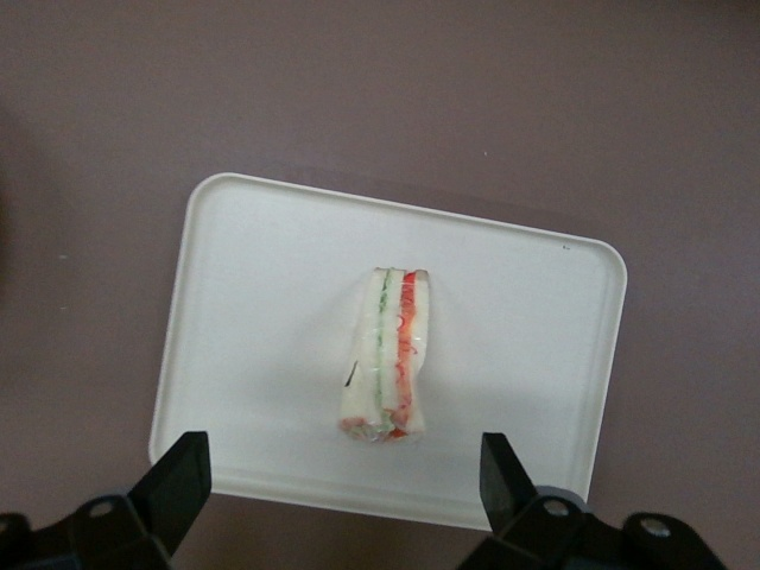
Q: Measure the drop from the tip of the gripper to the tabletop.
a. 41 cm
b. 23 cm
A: b.
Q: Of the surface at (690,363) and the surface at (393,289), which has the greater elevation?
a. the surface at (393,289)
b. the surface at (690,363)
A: a.
